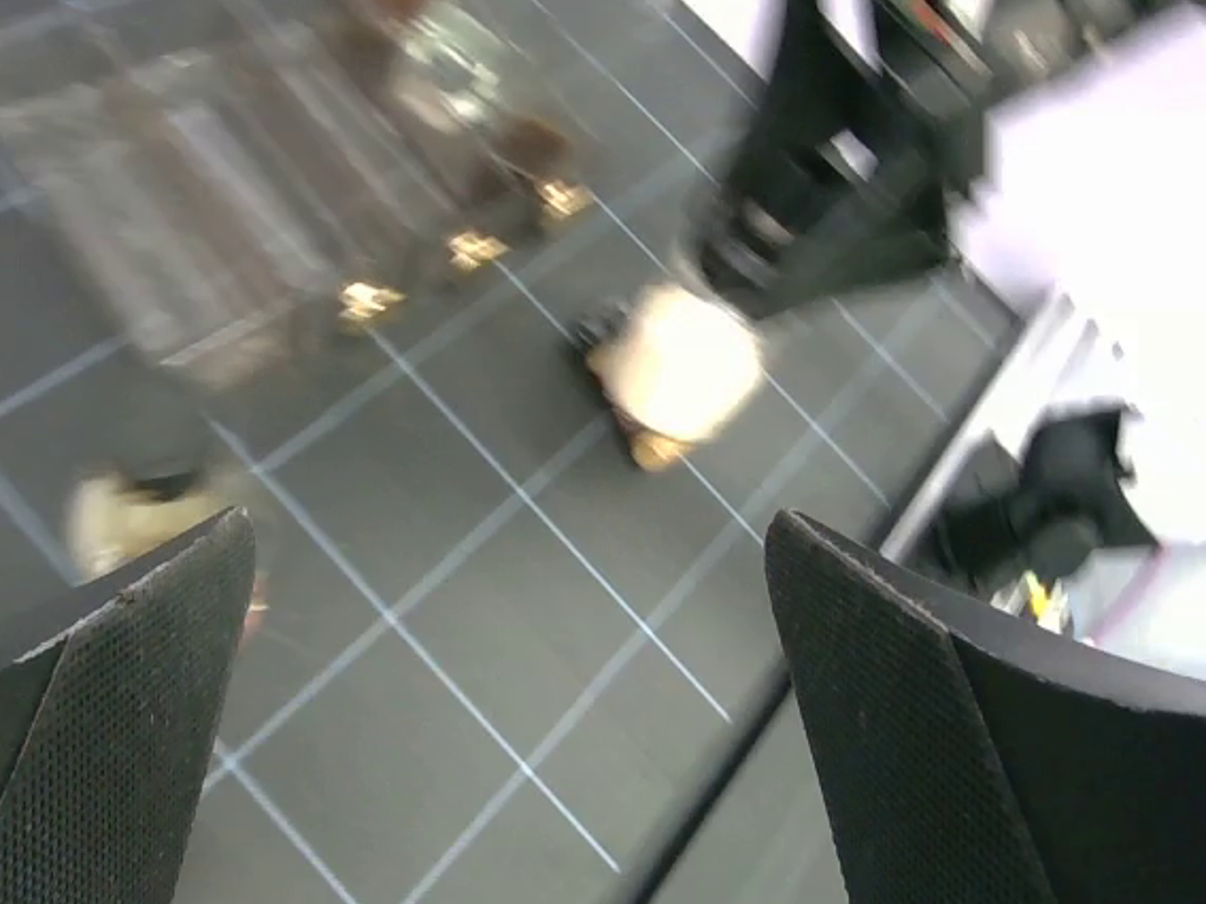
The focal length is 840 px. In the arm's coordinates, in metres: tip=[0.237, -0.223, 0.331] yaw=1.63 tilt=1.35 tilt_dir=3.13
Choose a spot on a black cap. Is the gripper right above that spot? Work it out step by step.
Black cap: pixel (158, 430)
Where the gripper would land: (334, 728)
Gap right in the image ≈ -0.071 m
Gap up in the image ≈ 0.041 m
Image right, in the arm's axes = (cos(yaw), sin(yaw)) = (cos(1.63), sin(1.63)) = (-0.059, 0.998)
Image up, in the arm's axes = (-sin(yaw), cos(yaw)) = (-0.998, -0.059)
Move = gap right × image right + gap up × image up = -0.071 × (-0.059, 0.998) + 0.041 × (-0.998, -0.059) = (-0.037, -0.073) m
Target = tip + move = (0.237, -0.223) + (-0.037, -0.073) = (0.200, -0.296) m
Length of the move = √((-0.037)² + (-0.073)²) = 0.082 m
Lined up (within 0.02 m)? 0.082 ≥ 0.02, so no
